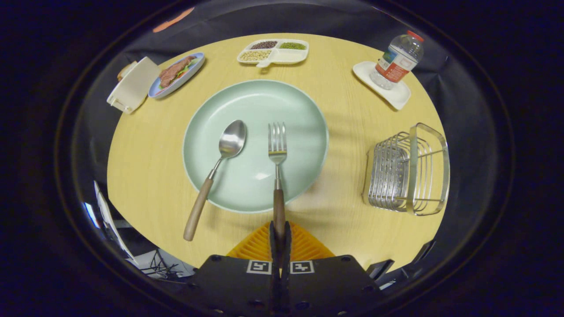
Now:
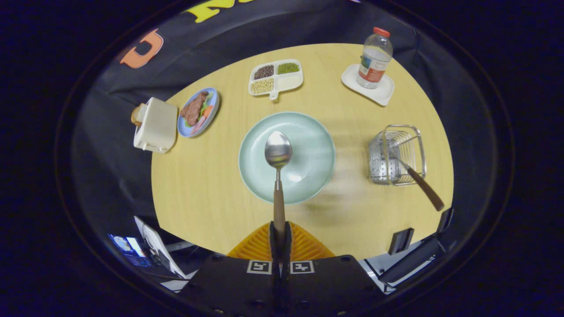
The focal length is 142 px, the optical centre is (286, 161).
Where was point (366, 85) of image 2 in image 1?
[380, 83]
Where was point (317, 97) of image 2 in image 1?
[317, 77]
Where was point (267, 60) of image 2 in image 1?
[274, 37]
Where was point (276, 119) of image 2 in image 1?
[255, 87]
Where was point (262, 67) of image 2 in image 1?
[265, 41]
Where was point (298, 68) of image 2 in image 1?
[304, 48]
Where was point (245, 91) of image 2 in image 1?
[234, 58]
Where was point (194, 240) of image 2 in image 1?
[134, 223]
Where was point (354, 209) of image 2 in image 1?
[332, 235]
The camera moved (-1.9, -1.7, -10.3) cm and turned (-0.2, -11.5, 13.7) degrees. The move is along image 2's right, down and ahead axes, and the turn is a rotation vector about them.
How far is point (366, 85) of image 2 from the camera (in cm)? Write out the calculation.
Same point in image 1: (380, 83)
Lens distortion: too large to triangulate
Depth by eye ≈ 26.1 cm
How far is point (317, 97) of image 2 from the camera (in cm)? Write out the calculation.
Same point in image 1: (317, 77)
Lens distortion: too large to triangulate
Depth by eye ≈ 31.1 cm
